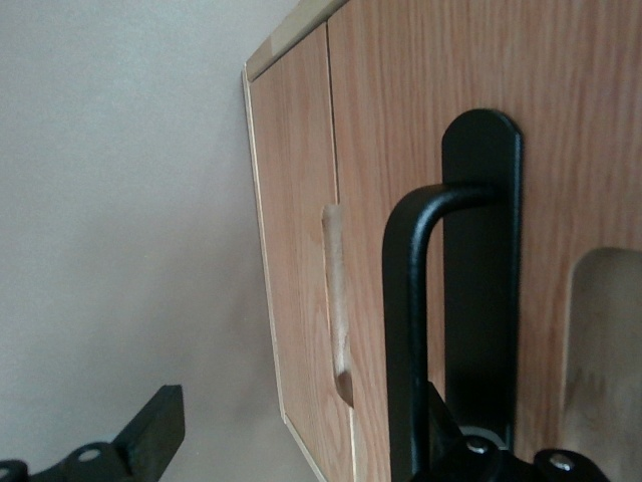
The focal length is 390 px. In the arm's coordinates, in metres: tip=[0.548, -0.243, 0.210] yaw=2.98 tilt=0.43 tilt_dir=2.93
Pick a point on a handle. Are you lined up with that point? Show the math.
Handle: pixel (416, 331)
Spot straight below the gripper: (214, 269)
Gap right in the picture ~ 0.015 m
Gap up in the picture ~ 0.039 m, ignoring height (the point only appears below the landing spot because of the viewpoint)
Picture right, in the arm's axes = (cos(yaw), sin(yaw)) = (cos(2.98), sin(2.98)) = (-0.987, 0.161)
Picture up, in the arm's axes = (-sin(yaw), cos(yaw)) = (-0.161, -0.987)
Move = gap right * picture right + gap up * picture up = 0.015 * (-0.987, 0.161) + 0.039 * (-0.161, -0.987) = (-0.021, -0.036) m
New position = tip + move = (0.548, -0.243) + (-0.021, -0.036) = (0.527, -0.279) m
Length of the move = sqrt((-0.021)**2 + (-0.036)**2) = 0.042 m
Lined up (within 0.02 m)? 0.042 >= 0.02, so no
